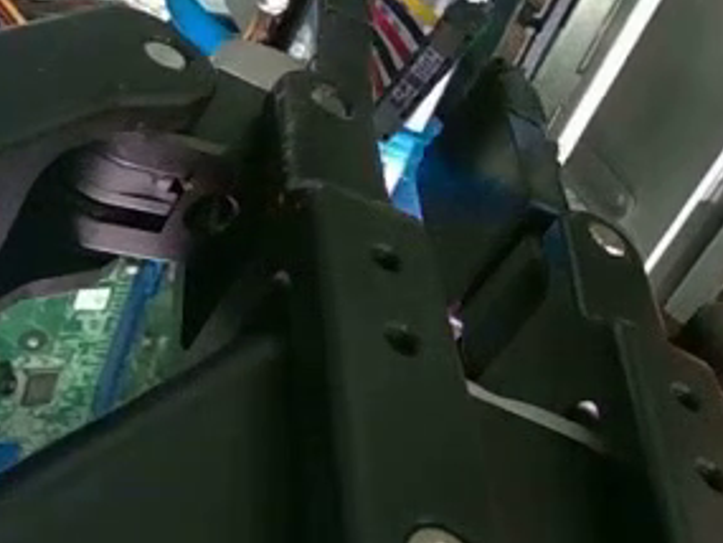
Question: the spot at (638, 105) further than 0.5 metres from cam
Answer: Nope.

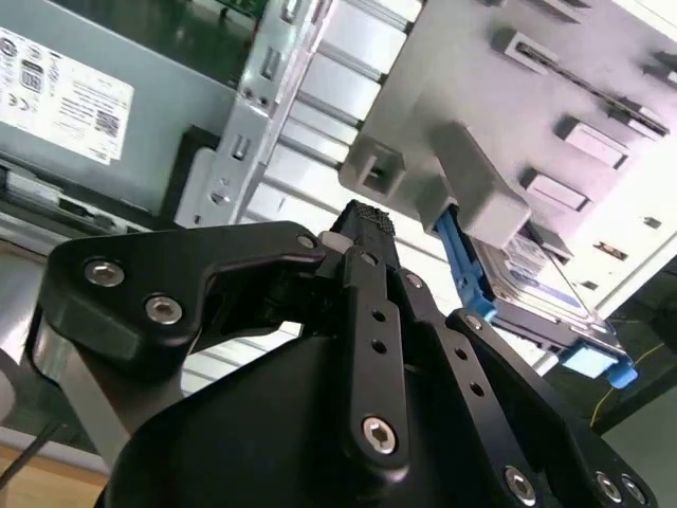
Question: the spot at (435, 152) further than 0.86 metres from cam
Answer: Nope.

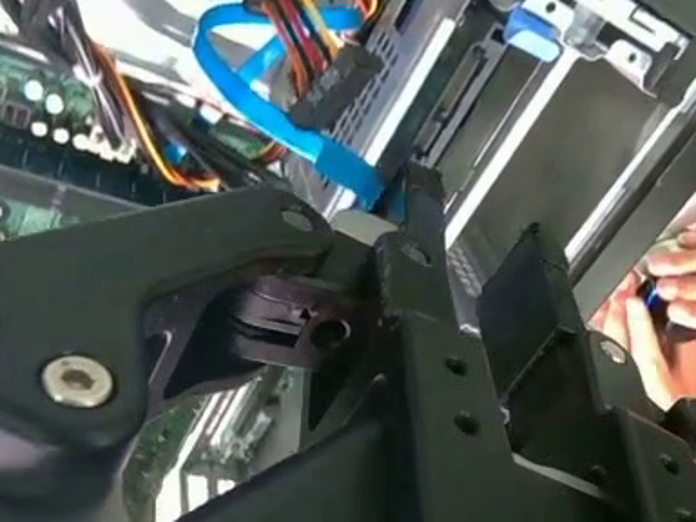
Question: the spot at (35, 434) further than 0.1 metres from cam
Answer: Nope.

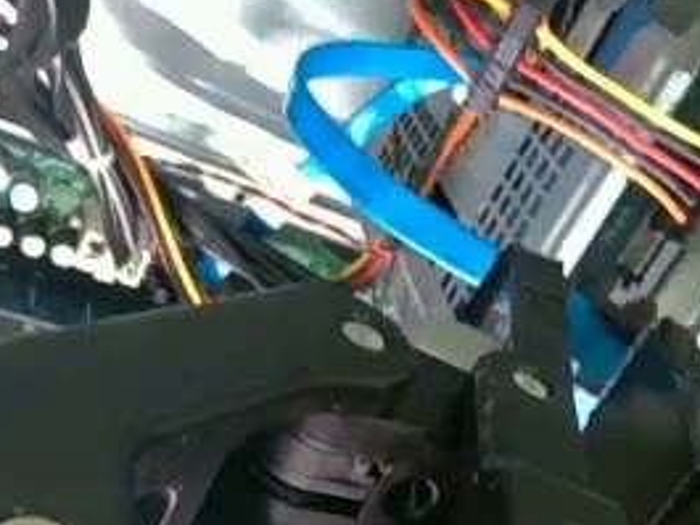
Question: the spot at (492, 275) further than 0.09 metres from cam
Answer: Yep.

